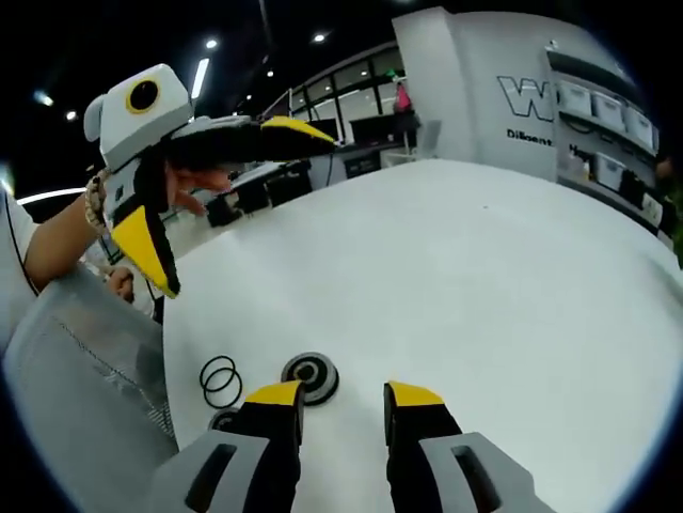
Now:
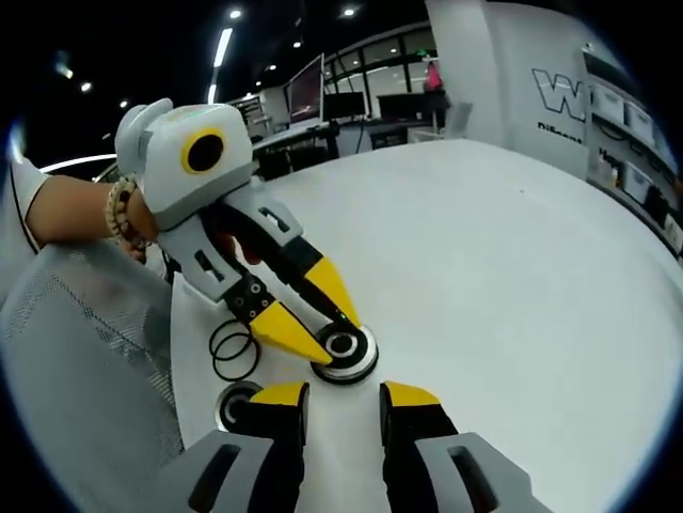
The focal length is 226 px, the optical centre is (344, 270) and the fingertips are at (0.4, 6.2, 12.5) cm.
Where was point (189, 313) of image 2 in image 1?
[180, 350]
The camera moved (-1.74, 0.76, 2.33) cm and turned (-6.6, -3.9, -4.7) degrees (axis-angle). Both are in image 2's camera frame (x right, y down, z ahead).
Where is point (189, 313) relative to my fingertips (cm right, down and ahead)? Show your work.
In image 1: (180, 350)
Lens distortion: too large to triangulate
Depth ≈ 19.8 cm
Right of the camera ≈ -16.6 cm
Down from the camera ≈ 4.6 cm
Offset = (right, down, depth) − fingertips = (-16.6, 4.6, 19.8) − (0.4, 6.2, 12.5) = (-17.0, -1.6, 7.3) cm
Is that point where the fingertips would close? no
